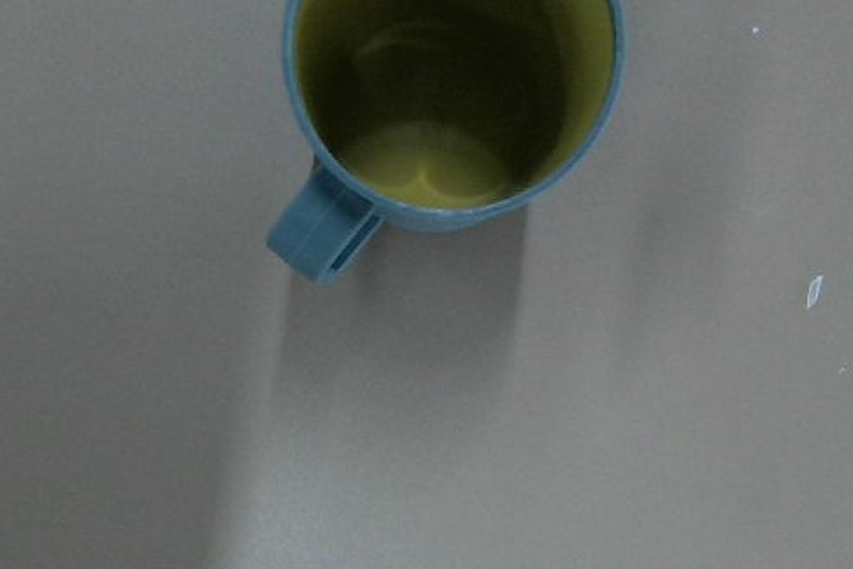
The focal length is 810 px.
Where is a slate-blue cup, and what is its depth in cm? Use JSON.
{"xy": [455, 78], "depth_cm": 29.0}
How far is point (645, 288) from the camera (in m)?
0.304
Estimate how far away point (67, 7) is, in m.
0.280
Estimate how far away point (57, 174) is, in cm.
28.4
